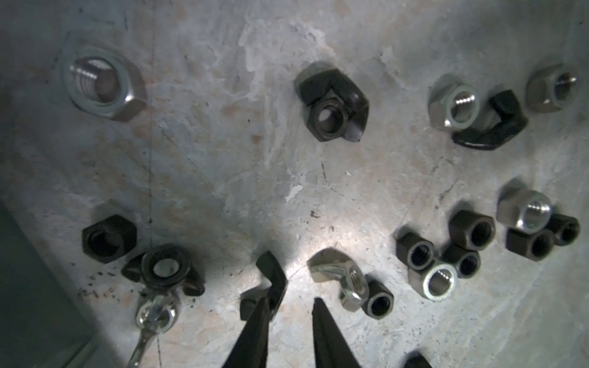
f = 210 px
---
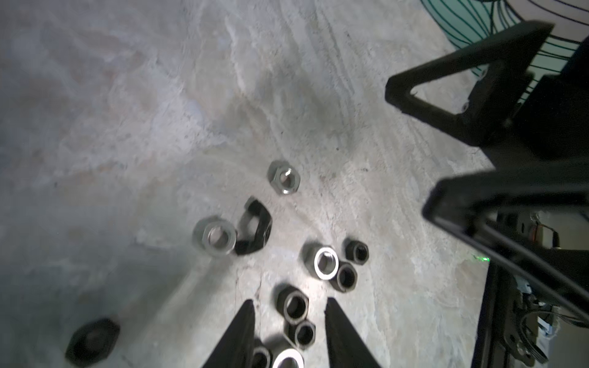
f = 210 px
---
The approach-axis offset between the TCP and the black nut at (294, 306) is 4 cm.
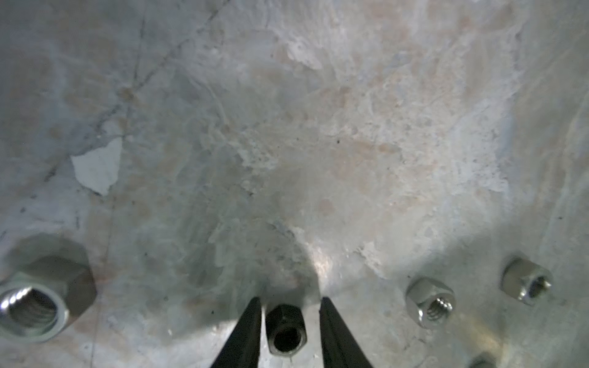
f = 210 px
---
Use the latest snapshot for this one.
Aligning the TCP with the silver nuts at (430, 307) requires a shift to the right.
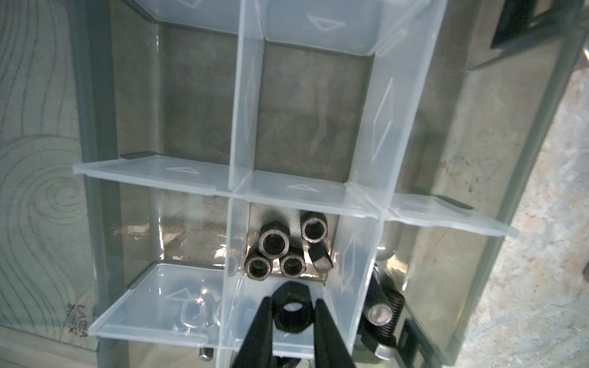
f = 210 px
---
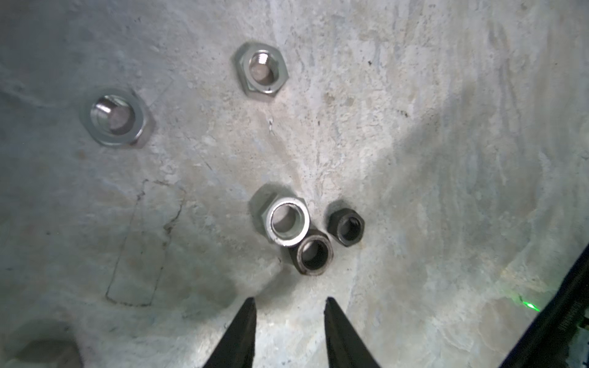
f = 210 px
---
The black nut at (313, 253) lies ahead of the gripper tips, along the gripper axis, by 3 cm.
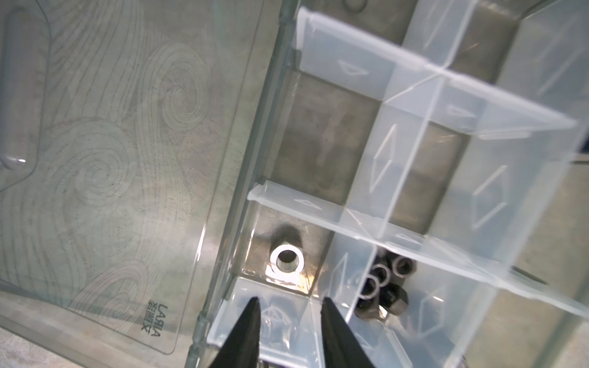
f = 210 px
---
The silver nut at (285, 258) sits 6 cm from the gripper's fingertips.
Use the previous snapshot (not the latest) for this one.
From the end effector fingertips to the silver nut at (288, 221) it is 4 cm.
